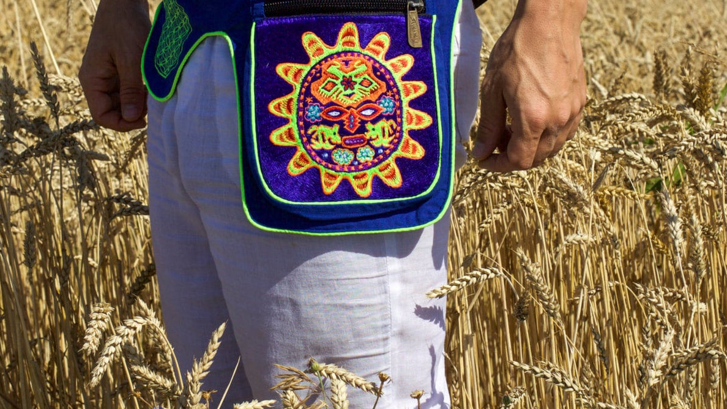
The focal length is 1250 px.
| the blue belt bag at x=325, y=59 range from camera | 118.1 centimetres |
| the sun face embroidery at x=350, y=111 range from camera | 118.4 centimetres |
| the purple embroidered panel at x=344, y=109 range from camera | 118.4 centimetres |
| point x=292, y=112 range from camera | 119.1 centimetres |
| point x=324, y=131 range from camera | 119.0 centimetres |
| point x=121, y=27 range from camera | 145.4 centimetres |
